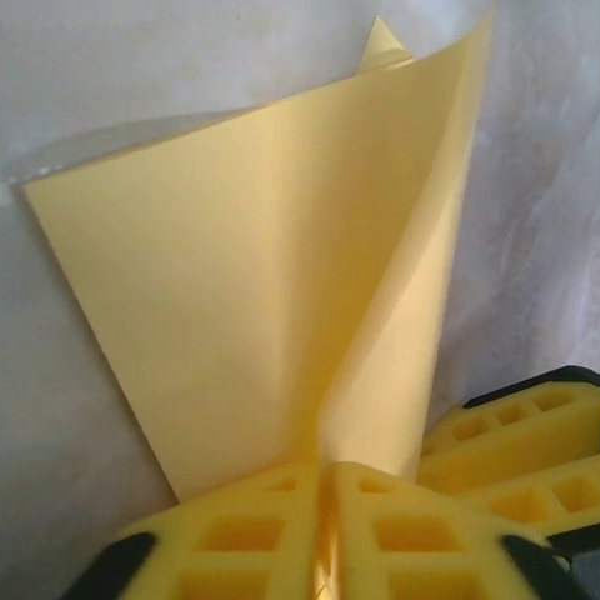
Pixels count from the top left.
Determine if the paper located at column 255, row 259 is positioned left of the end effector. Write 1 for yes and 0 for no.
1

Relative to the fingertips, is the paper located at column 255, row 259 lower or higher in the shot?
higher

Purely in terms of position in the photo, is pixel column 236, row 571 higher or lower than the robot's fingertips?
lower

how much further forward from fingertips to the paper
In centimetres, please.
0.7 centimeters

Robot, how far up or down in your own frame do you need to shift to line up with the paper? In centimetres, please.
up: 4.3 centimeters

